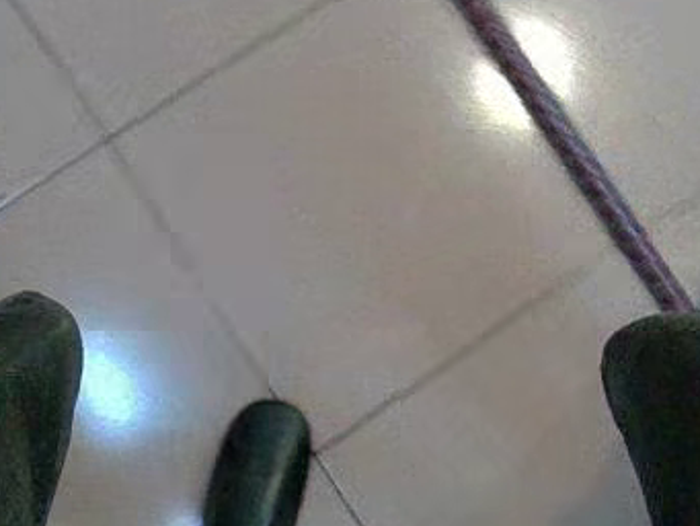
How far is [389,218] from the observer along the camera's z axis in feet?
2.146

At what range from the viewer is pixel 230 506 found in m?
0.591

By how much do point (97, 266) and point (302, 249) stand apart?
0.536ft

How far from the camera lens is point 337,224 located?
66.3 cm

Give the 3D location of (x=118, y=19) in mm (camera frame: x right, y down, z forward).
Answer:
(-188, -197, 656)

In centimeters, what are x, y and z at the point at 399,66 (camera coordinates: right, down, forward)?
(3.8, -15.7, 67.0)

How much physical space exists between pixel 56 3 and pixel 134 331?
0.898 ft

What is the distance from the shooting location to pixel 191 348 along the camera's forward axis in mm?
636

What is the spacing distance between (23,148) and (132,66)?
0.110m

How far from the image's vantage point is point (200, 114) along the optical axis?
651mm

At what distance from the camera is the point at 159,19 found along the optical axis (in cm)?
66.0

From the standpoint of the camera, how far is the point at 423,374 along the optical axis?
2.154 feet

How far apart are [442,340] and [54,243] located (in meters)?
0.317

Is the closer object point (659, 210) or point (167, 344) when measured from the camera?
point (167, 344)

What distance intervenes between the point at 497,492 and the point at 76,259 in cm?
37.7

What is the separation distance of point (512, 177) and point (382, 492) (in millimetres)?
271

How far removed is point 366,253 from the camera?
65.3 cm

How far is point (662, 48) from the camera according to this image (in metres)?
0.712

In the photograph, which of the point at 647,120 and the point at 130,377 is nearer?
the point at 130,377

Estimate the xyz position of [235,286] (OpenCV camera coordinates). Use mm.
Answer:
(-92, 19, 647)
